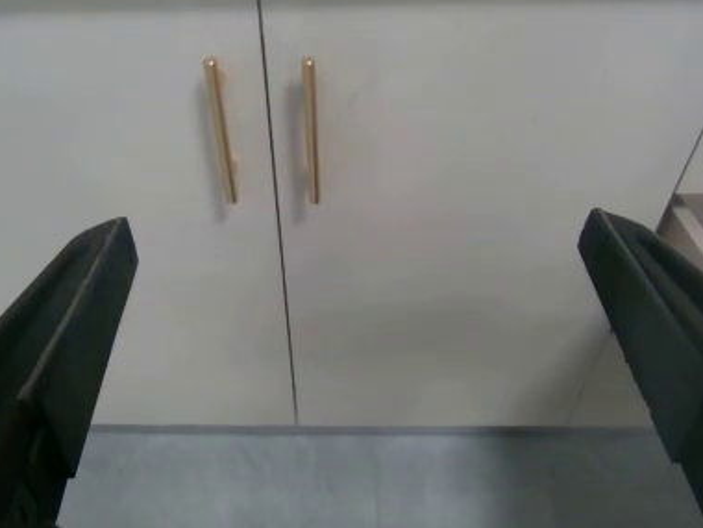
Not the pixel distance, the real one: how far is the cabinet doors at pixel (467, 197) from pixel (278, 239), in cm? approx. 20.6 cm
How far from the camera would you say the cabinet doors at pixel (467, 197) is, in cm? approx. 62.4 cm
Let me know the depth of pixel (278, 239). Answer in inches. approx. 25.7 in
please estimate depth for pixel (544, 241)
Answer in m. approx. 0.675 m
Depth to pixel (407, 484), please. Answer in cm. approx. 96.0 cm
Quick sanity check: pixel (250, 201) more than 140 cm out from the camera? no
